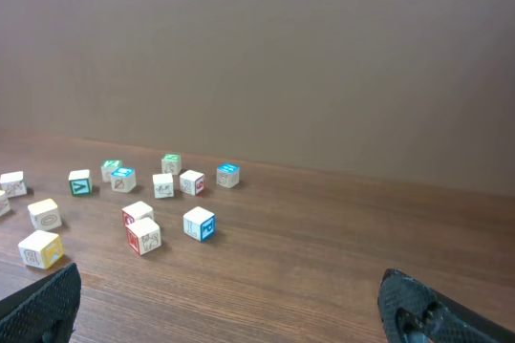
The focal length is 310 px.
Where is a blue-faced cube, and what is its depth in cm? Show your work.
Position in the image: (200, 219)
Edge pixels: (183, 215), (214, 231)
Apparent span = √((214 - 183)² + (231 - 215)²) = 35 px
Physical span ≈ 4.5 cm
Distance = focal length × physical span / apparent span = 310 × 4.5 / 35 = 39.9 cm
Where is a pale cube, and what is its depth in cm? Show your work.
Position in the image: (40, 247)
Edge pixels: (35, 231), (47, 268)
Apparent span = √((47 - 35)² + (268 - 231)²) = 39 px
Physical span ≈ 4.5 cm
Distance = focal length × physical span / apparent span = 310 × 4.5 / 39 = 35.8 cm
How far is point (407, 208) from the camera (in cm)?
49.1
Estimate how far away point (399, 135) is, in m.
0.553
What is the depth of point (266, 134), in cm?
61.8
